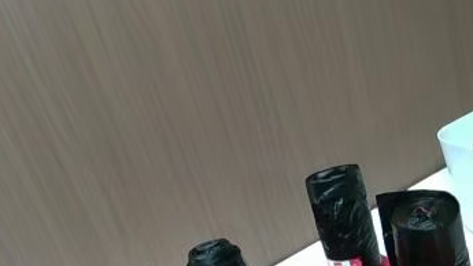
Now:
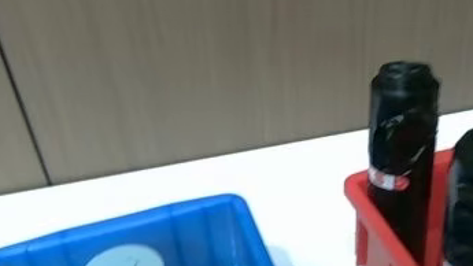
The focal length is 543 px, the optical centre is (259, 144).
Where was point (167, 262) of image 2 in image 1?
out of view
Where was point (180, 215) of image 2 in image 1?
out of view
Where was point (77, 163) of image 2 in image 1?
out of view
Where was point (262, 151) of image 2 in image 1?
out of view
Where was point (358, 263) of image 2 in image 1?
out of view
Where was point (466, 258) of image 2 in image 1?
out of view
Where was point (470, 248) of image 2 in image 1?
out of view
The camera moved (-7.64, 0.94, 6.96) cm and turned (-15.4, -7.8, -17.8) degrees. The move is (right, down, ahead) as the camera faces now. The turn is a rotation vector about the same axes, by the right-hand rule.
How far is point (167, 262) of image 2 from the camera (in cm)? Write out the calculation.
Same point in image 1: out of view, so can't triangulate
Depth by eye ~ 39.2 cm
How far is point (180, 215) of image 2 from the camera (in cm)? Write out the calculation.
Same point in image 1: out of view, so can't triangulate
Depth by eye ~ 37.5 cm
